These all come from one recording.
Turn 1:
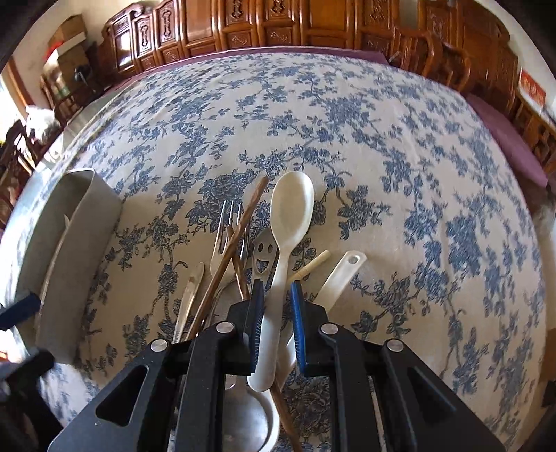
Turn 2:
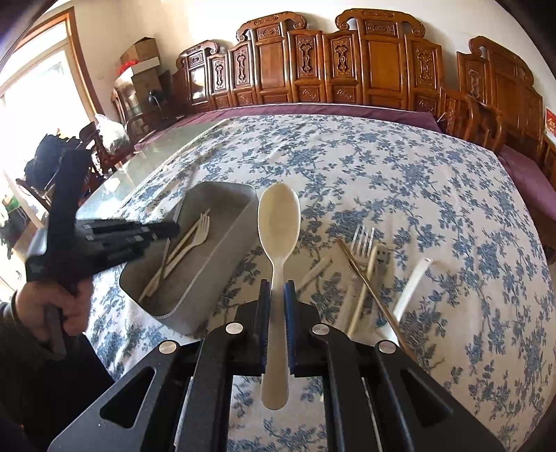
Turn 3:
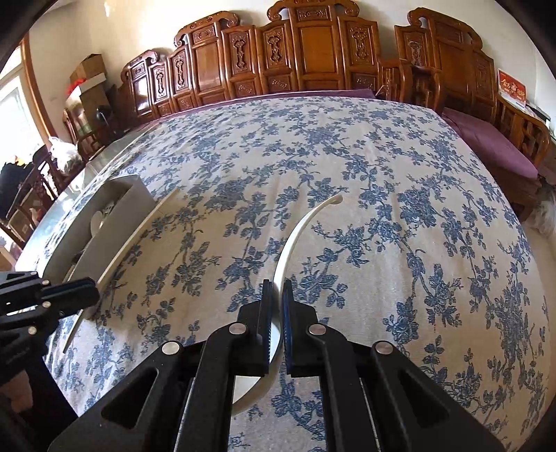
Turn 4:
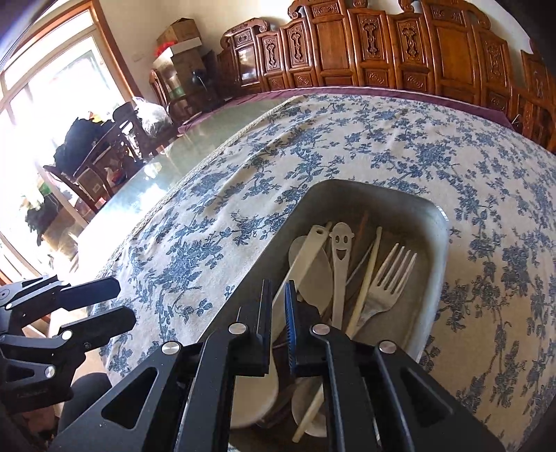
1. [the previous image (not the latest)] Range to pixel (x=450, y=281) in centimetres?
14.0 cm
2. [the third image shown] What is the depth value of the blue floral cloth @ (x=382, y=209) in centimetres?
20.6 cm
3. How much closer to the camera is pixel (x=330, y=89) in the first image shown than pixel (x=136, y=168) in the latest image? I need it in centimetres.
70.4 cm
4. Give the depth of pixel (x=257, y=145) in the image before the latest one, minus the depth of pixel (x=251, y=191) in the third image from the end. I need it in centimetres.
5.2 cm
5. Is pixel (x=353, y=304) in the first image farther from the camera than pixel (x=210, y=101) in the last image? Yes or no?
no
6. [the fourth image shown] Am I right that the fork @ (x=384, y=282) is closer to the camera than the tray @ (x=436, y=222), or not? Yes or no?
no
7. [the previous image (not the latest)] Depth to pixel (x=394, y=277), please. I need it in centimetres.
15.7 cm
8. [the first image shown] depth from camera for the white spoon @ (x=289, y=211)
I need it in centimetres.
16.0 cm
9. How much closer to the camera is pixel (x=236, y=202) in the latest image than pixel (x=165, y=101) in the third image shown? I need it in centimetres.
94.5 cm
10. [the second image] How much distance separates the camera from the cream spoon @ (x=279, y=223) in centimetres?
15.4 cm
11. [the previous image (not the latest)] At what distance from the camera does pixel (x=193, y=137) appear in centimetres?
44.2 cm
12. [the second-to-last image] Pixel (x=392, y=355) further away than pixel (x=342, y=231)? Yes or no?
no
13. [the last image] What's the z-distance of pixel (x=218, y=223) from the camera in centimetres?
27.2 cm
